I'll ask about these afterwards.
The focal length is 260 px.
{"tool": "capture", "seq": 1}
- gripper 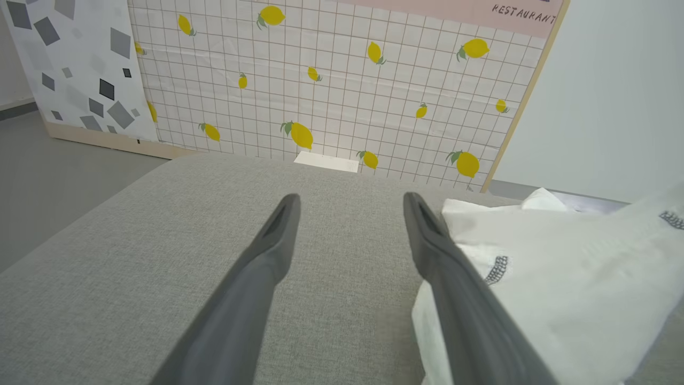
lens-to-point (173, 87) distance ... 881 mm.
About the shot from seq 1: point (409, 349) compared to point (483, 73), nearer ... Point (409, 349).
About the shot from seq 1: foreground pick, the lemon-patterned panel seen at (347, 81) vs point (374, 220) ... Point (374, 220).
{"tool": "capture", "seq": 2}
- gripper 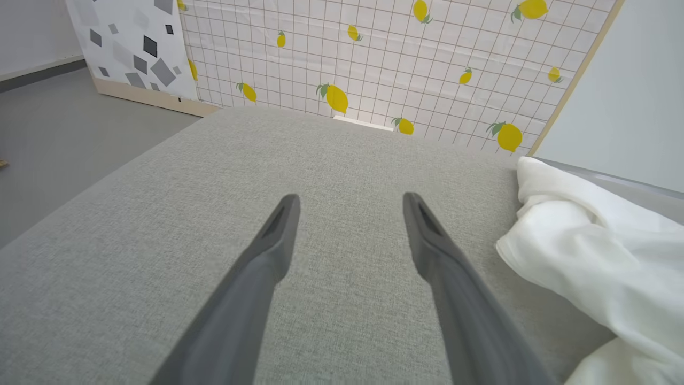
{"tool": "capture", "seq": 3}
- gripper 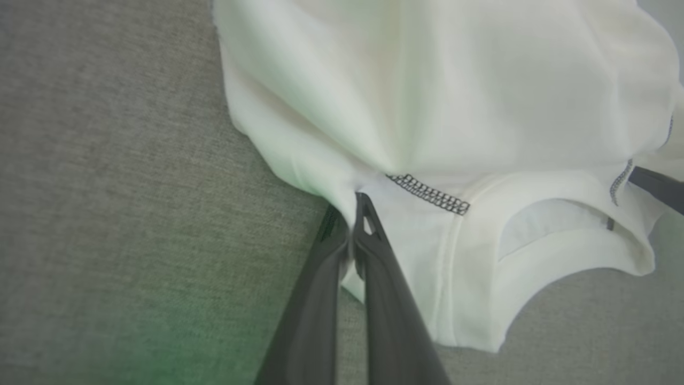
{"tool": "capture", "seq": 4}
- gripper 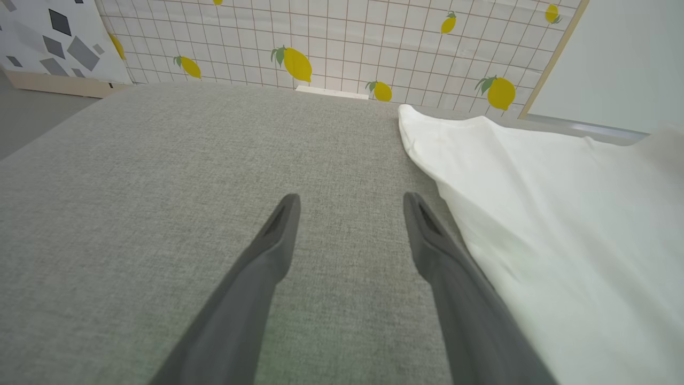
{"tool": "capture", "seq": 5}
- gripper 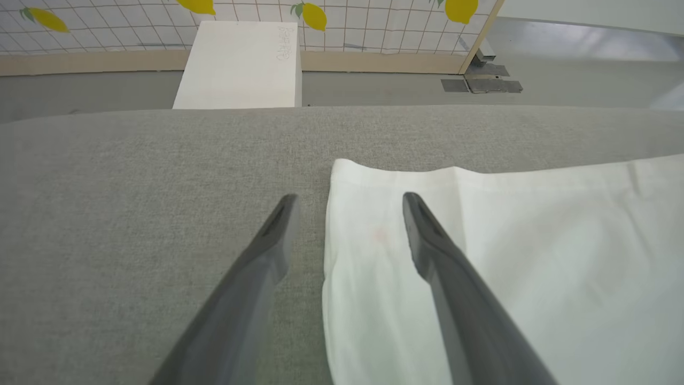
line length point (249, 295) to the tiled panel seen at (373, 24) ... 668 mm.
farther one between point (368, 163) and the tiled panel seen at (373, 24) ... The tiled panel seen at (373, 24).
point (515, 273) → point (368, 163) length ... 111 mm.
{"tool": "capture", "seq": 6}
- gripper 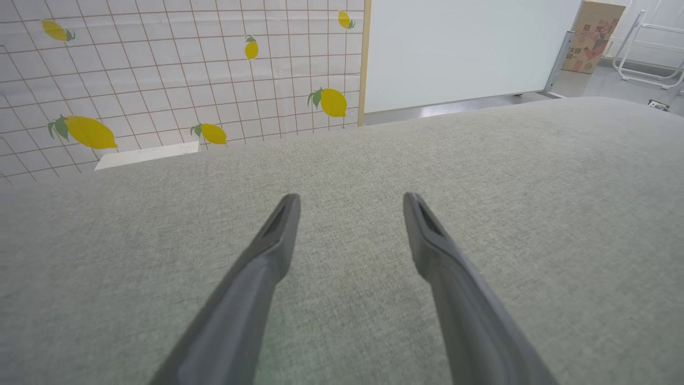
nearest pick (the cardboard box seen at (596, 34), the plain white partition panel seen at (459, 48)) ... The plain white partition panel.
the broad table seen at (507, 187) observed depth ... 181 mm.
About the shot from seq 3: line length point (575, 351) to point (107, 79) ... 250 mm.
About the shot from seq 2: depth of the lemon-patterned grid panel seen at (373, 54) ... 788 mm.
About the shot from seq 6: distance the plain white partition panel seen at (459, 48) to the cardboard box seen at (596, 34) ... 1771 mm.
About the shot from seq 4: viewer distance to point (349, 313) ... 117 mm.
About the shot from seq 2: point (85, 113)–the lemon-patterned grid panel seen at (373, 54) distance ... 1131 mm.
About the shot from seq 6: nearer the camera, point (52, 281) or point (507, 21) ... Point (52, 281).
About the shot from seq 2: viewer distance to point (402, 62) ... 783 mm.
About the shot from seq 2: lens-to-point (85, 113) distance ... 1006 mm.
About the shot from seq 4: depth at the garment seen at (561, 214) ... 164 mm.
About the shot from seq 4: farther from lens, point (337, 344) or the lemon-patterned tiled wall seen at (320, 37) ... The lemon-patterned tiled wall seen at (320, 37).
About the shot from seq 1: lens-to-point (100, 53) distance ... 846 mm.
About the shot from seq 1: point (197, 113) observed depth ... 918 mm.
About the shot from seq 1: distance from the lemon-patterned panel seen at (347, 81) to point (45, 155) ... 1178 mm.
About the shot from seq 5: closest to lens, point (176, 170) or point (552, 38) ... Point (176, 170).
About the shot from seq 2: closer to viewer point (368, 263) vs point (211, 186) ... Point (368, 263).
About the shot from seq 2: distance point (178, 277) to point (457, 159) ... 342 mm.
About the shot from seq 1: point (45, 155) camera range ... 958 mm.
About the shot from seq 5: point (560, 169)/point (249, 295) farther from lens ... Point (560, 169).
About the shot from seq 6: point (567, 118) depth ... 316 mm.
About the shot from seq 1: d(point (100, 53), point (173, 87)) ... 261 mm.
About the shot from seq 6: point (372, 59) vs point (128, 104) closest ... Point (128, 104).
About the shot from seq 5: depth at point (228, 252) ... 148 mm.
